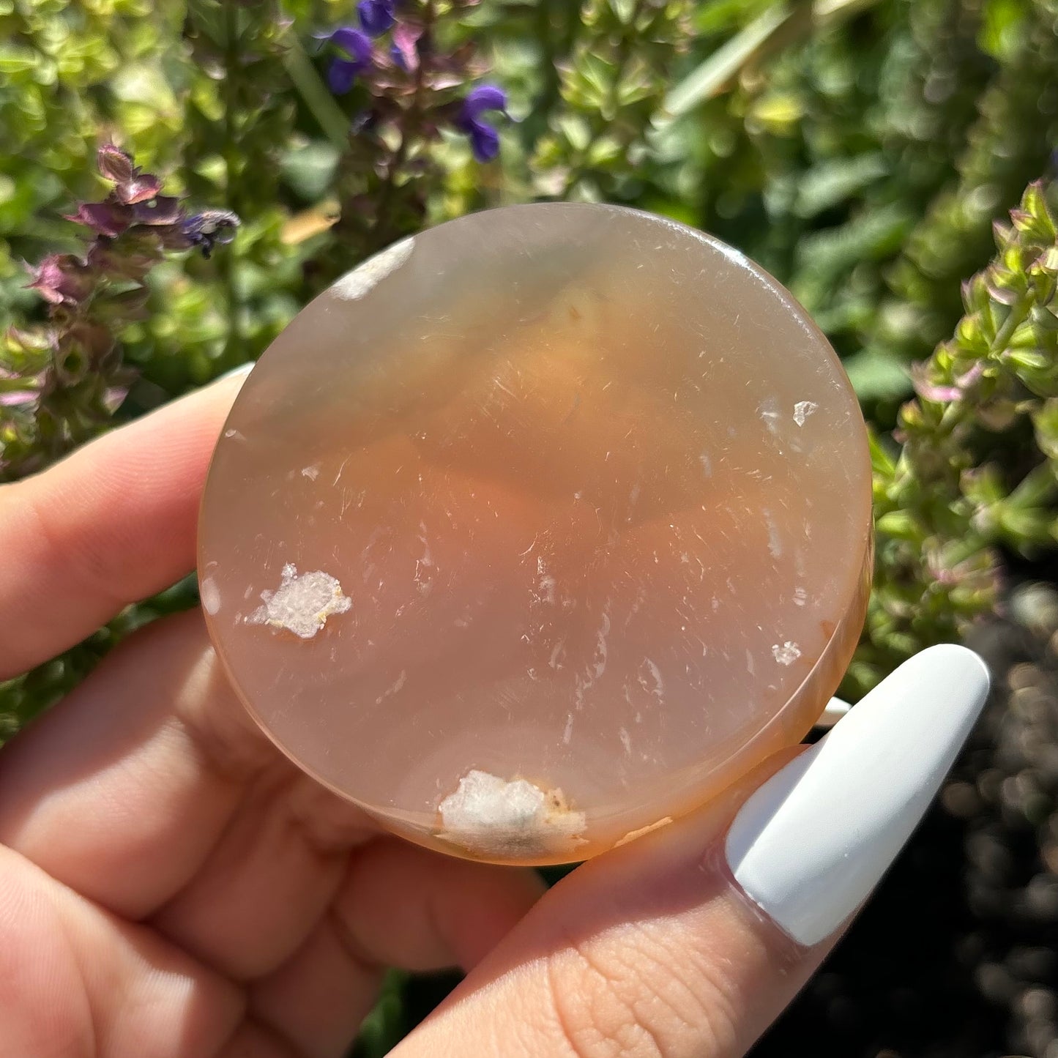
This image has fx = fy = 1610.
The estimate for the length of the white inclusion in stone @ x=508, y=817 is 1.3cm.
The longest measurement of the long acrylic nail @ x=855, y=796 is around 3.0cm.
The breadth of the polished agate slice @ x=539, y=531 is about 6.2cm.
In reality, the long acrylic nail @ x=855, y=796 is 1.2cm wide.
